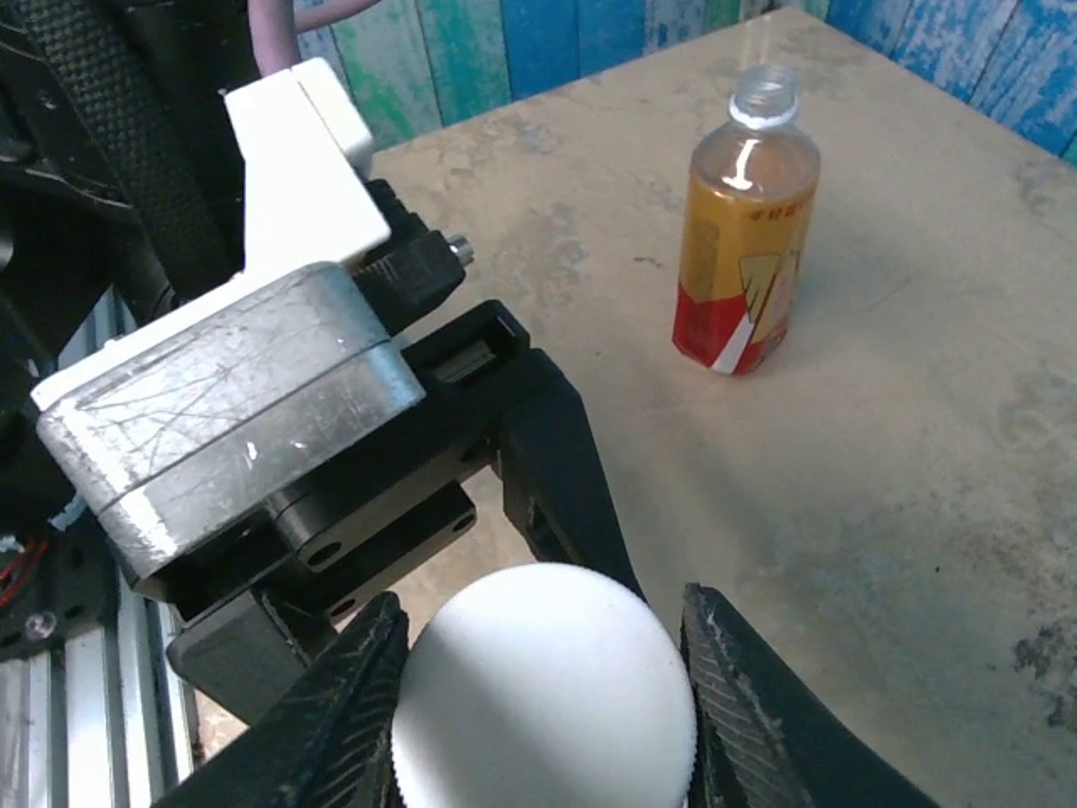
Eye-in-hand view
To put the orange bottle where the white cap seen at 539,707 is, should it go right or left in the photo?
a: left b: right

a

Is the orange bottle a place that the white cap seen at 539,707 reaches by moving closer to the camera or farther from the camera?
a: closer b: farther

b

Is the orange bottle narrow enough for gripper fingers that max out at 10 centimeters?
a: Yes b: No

a

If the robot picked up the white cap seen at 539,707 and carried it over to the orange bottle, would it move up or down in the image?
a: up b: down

a

